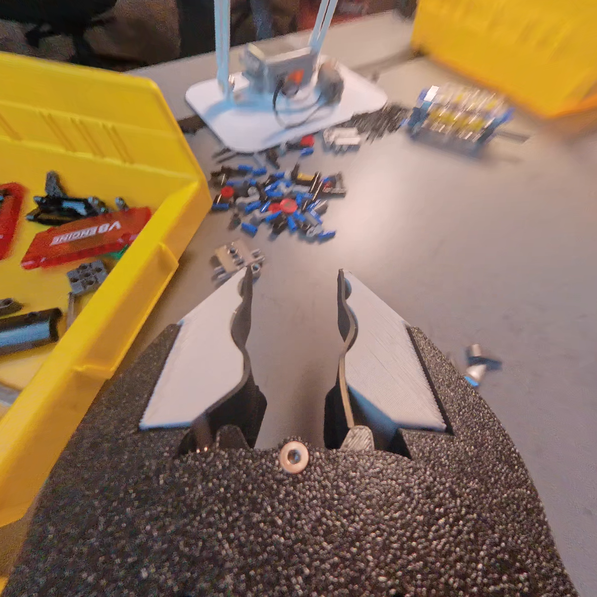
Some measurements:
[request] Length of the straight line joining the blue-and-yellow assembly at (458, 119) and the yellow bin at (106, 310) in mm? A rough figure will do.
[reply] 374 millimetres.
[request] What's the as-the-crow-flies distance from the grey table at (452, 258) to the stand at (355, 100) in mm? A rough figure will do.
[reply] 256 millimetres.
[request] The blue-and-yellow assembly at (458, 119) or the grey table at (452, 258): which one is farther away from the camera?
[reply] The blue-and-yellow assembly.
